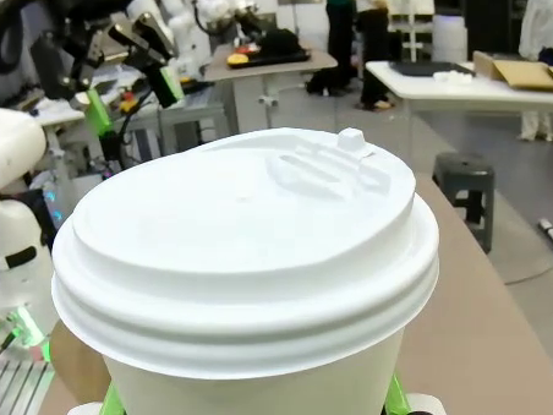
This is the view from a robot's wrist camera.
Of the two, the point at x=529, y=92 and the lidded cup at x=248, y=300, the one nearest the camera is the lidded cup at x=248, y=300.
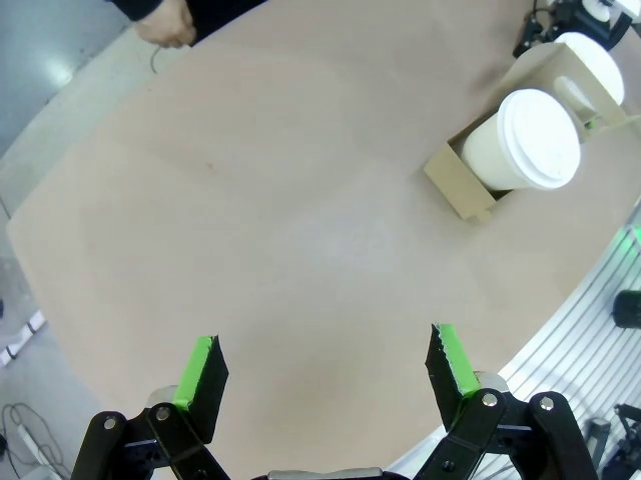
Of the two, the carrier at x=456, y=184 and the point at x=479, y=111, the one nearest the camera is the carrier at x=456, y=184.
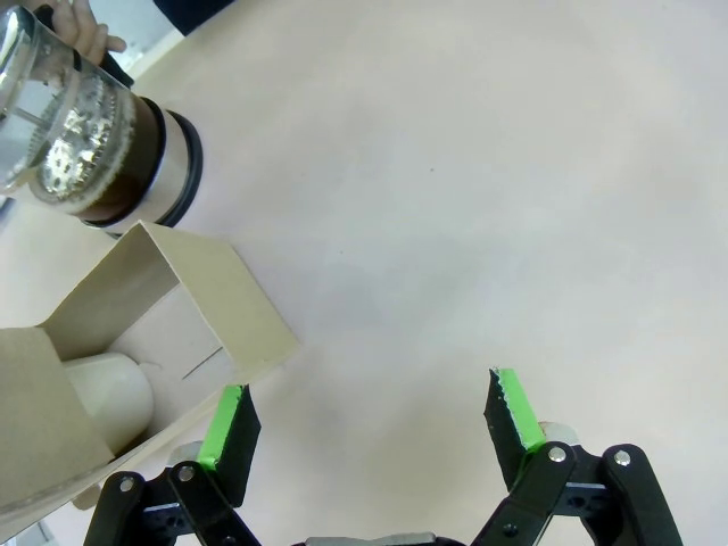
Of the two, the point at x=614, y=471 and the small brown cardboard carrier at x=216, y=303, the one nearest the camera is the point at x=614, y=471.
